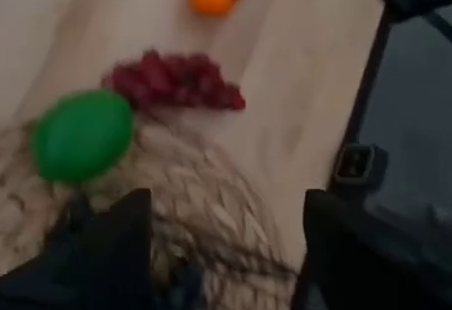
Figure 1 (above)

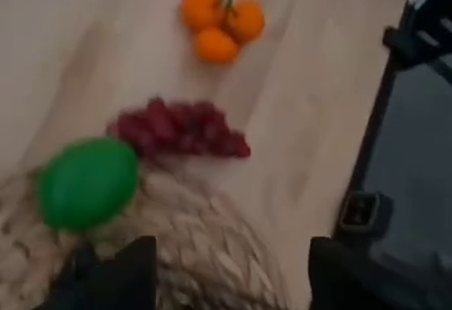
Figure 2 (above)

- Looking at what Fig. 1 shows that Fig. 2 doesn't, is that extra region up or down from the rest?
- Down.
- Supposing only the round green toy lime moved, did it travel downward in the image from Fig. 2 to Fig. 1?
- No.
